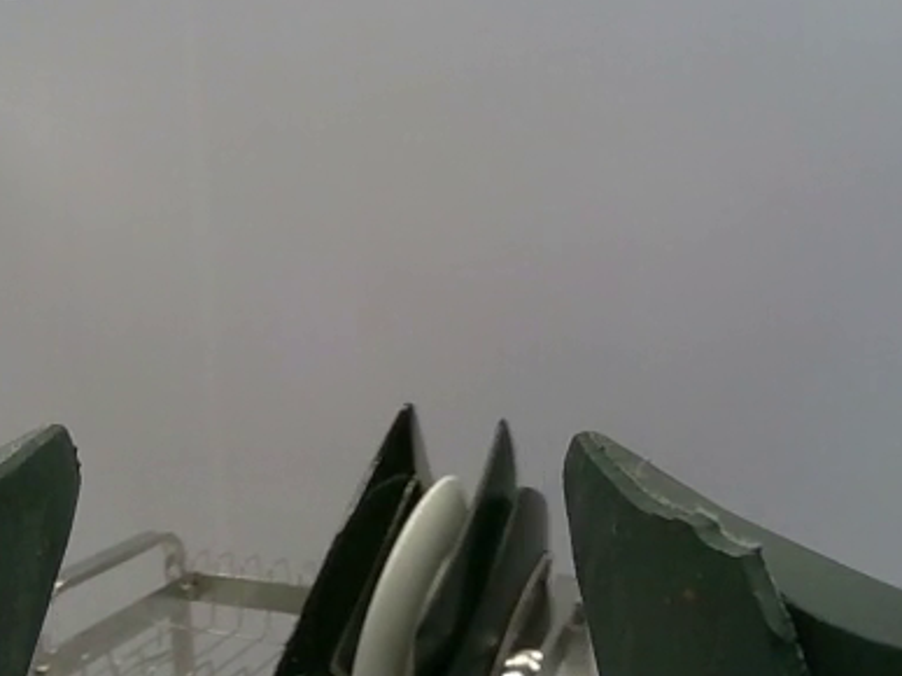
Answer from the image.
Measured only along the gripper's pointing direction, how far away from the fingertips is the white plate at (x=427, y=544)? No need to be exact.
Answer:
19 cm
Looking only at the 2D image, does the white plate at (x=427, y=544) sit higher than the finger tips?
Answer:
no
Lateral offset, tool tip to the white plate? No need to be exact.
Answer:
right: 5 cm
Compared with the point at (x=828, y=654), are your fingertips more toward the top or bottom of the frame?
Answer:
top
